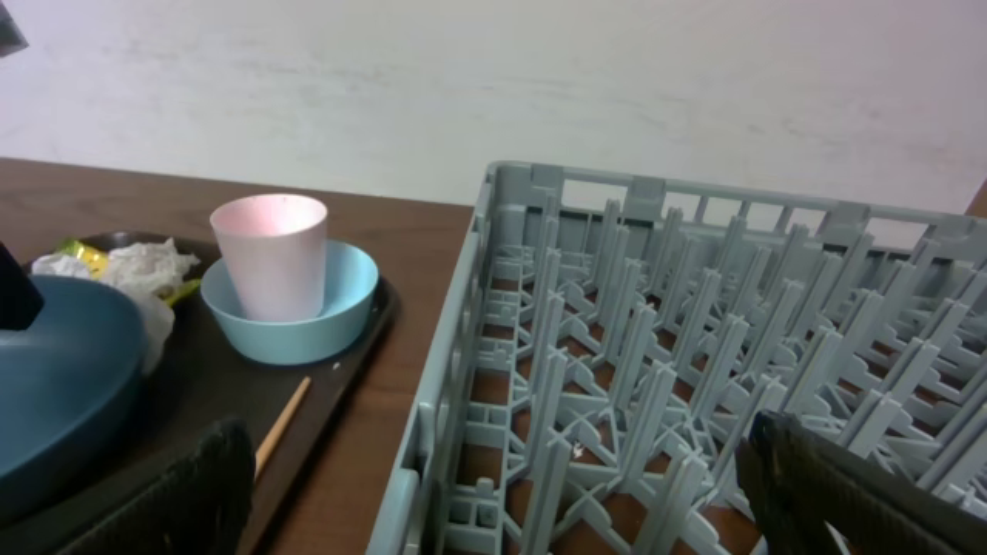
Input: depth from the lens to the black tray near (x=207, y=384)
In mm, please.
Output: Around 318 millimeters
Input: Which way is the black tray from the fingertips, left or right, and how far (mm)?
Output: 181 millimeters left
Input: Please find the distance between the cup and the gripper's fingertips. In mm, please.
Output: Around 260 millimeters
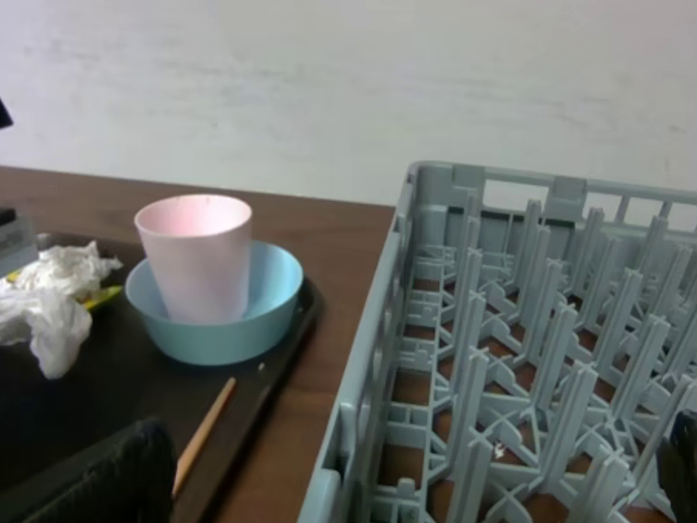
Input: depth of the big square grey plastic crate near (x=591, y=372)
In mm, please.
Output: Around 238 millimeters
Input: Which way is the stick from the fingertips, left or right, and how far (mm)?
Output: 123 millimeters left
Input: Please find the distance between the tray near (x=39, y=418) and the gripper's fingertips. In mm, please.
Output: Around 295 millimeters
